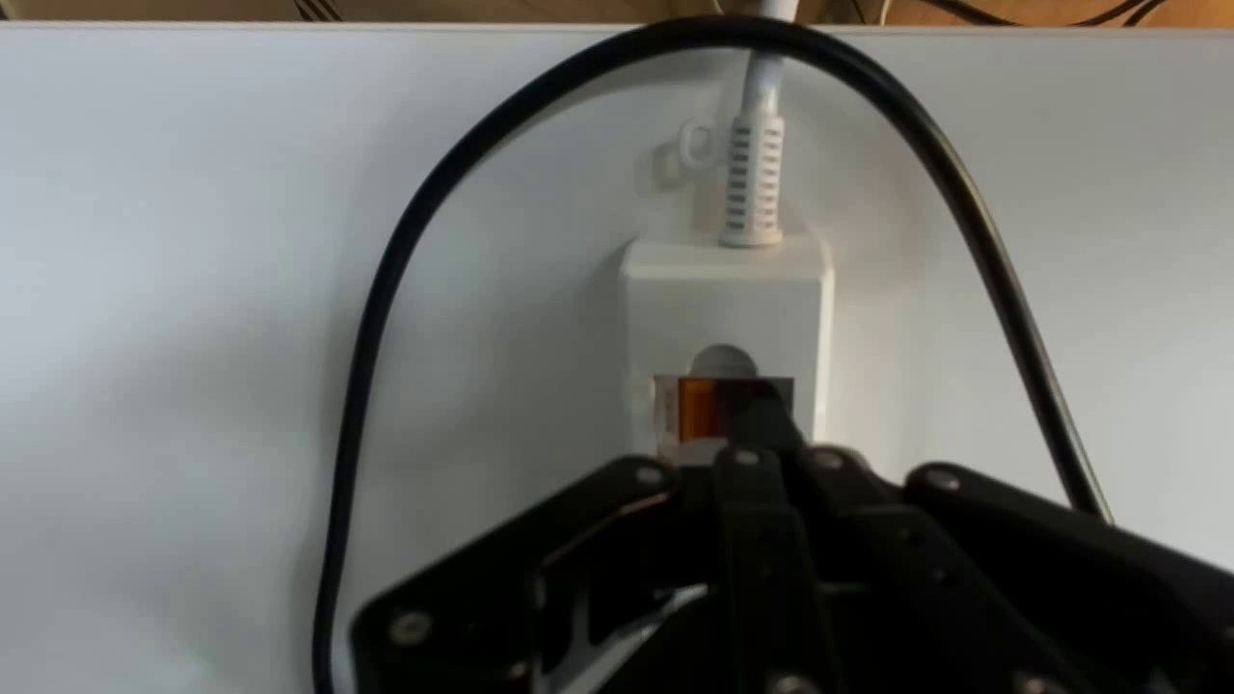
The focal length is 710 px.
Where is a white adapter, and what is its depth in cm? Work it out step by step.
Position in the image: (726, 305)
Endpoints: (628, 349), (829, 339)
Size in the image = sqrt((829 - 628)**2 + (349 - 339)**2) = 201 px
Physical size ~ 4.5 cm
Depth = focal length * physical size / size in the image = 710 * 4.5 / 201 = 15.9 cm
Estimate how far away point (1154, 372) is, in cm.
18.5
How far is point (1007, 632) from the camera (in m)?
0.077
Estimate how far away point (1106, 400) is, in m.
0.190
